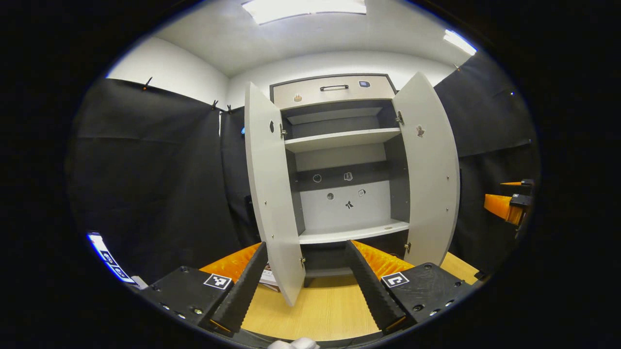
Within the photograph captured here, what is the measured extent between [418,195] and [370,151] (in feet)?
1.307

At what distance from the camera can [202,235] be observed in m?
0.703

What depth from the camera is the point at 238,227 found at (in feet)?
3.073

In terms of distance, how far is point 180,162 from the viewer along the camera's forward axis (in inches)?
25.72

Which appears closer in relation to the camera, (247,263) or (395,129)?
(247,263)

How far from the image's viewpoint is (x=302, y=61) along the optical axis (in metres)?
1.267

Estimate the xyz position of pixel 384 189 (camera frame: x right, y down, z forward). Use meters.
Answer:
(0.384, 0.073, 0.722)

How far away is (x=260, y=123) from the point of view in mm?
347

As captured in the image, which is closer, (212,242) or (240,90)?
(212,242)

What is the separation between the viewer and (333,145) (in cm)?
68.1

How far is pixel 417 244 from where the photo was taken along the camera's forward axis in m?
0.376

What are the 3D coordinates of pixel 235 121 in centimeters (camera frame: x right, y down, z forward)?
(-52.4, -44.4, 95.6)

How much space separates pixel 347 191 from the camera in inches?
29.78

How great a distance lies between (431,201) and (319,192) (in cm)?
53.5

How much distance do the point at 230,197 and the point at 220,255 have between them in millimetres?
462

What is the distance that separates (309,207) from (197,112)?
39.33 inches

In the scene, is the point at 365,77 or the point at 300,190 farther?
the point at 300,190

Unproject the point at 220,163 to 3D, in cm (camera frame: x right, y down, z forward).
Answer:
(-61.2, -10.8, 95.4)

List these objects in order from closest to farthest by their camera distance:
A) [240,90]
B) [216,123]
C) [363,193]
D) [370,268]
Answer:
[370,268]
[363,193]
[216,123]
[240,90]

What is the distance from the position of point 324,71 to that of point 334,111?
1.088 meters

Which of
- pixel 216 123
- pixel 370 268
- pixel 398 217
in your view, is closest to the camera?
pixel 370 268

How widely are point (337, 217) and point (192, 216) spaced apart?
0.819 metres

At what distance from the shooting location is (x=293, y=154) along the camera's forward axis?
75.8 centimetres
